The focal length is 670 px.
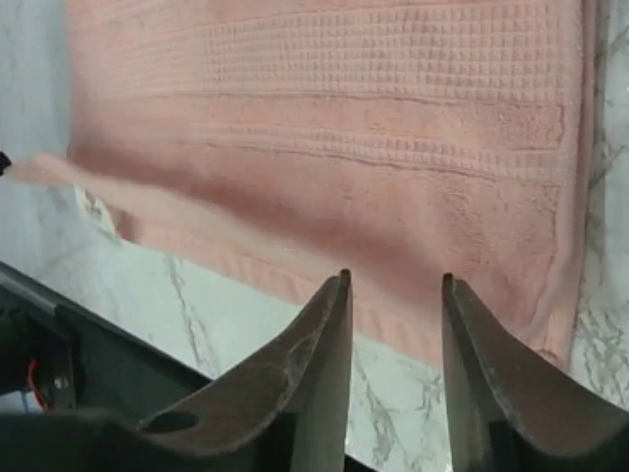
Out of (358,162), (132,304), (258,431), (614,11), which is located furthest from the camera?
(132,304)

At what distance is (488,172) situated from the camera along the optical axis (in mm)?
206

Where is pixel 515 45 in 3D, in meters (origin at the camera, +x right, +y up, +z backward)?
(0.060, 0.057, -0.189)

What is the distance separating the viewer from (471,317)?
0.113 m

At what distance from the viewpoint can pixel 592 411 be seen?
2.87 inches

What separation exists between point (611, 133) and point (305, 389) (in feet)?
0.416

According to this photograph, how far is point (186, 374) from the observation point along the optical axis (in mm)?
396

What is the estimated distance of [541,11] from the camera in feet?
0.590

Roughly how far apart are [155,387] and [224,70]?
20.9 cm

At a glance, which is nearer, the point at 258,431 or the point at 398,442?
the point at 258,431

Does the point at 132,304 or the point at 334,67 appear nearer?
the point at 334,67

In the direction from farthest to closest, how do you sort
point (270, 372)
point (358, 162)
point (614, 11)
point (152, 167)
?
point (152, 167)
point (358, 162)
point (614, 11)
point (270, 372)

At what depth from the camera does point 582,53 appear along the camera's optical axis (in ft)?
0.568

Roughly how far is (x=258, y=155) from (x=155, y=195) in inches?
2.93

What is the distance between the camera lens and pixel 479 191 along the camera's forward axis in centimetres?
21.0

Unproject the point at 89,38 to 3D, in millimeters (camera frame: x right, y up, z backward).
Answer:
(-135, 120, -416)

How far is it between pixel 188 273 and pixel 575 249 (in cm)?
23.6

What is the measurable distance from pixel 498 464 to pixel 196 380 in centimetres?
34.0

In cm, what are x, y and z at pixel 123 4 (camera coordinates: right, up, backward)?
(-10.3, 12.6, -37.1)

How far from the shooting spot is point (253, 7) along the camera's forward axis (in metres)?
0.285

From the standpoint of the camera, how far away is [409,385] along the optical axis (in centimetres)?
25.3

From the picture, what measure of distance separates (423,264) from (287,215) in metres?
0.078
